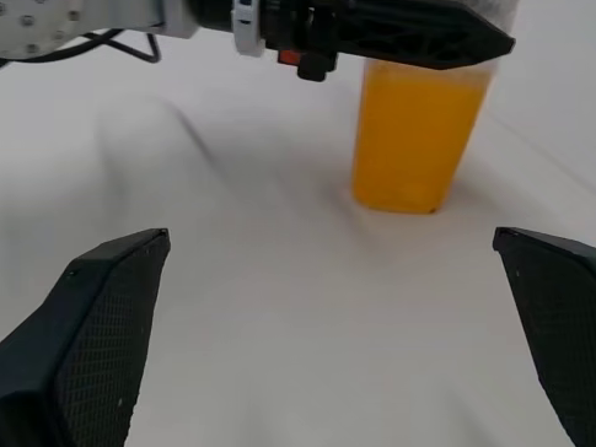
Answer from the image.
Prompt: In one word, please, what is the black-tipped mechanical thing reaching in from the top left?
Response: Gripper

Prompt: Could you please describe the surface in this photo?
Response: It is a plain, smooth, whitish surface.

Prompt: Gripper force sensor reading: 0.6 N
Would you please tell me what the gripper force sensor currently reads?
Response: The gripper force sensor reads 0.6 N.

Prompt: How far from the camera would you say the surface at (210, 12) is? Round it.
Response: I'd say 22cm.

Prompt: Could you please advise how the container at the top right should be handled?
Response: Gently, keeping it upright.

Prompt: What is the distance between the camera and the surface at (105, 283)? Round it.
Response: Somewhere near 7cm.

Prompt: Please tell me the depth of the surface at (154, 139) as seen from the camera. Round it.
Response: Around 34cm.

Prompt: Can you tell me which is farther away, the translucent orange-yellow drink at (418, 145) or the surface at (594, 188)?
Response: The surface at (594, 188) is further away.

